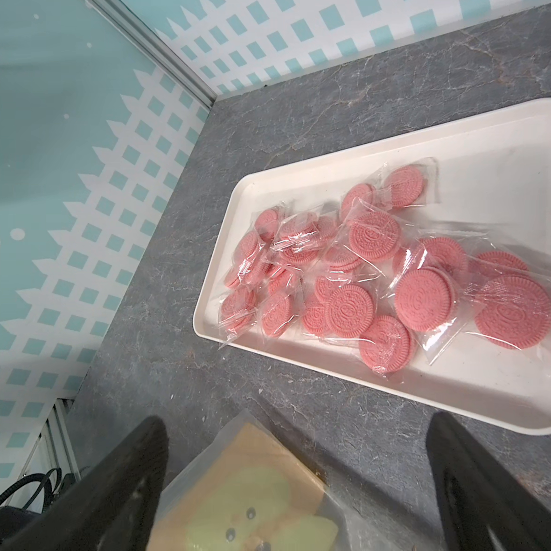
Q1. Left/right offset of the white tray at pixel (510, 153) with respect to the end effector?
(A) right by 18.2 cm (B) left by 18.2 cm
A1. A

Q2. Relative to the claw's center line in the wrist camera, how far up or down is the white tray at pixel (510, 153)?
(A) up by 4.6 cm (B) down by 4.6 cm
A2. A

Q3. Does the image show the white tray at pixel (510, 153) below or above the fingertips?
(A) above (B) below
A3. A

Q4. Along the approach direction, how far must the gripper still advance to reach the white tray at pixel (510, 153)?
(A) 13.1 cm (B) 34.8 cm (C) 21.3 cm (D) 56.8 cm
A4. C

